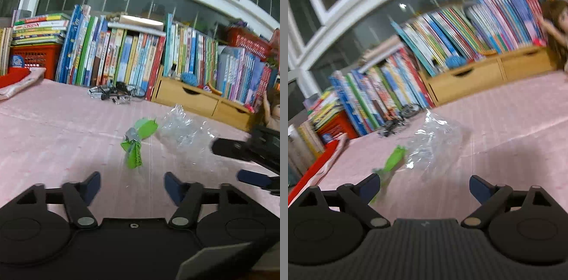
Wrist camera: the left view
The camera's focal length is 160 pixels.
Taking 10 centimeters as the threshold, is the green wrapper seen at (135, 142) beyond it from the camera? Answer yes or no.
yes
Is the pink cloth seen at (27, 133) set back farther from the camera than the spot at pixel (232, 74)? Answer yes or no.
no
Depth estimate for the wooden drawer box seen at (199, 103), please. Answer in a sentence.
The estimated depth of the wooden drawer box seen at (199, 103) from the camera is 56.2 centimeters.
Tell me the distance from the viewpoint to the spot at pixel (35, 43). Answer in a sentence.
Looking through the camera, the spot at pixel (35, 43) is about 40.3 centimeters away.
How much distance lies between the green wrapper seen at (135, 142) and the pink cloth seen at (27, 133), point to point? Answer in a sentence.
The 3D distance between the green wrapper seen at (135, 142) and the pink cloth seen at (27, 133) comes to 18.3 centimeters.
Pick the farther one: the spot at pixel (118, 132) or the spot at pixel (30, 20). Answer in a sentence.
Between the spot at pixel (118, 132) and the spot at pixel (30, 20), the object deeper in the scene is the spot at pixel (30, 20).
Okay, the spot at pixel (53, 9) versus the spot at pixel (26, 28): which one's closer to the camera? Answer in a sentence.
Of the spot at pixel (53, 9) and the spot at pixel (26, 28), the camera is closer to the spot at pixel (26, 28).
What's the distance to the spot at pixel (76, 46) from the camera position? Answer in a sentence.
In this image, the depth of the spot at pixel (76, 46) is roughly 45.6 centimeters.
